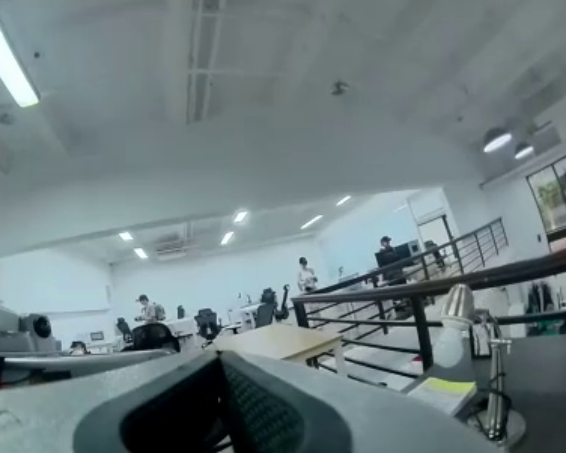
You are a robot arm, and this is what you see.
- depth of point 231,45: 192 centimetres
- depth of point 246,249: 552 centimetres
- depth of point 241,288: 529 centimetres
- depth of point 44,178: 164 centimetres
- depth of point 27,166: 156 centimetres
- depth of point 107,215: 190 centimetres
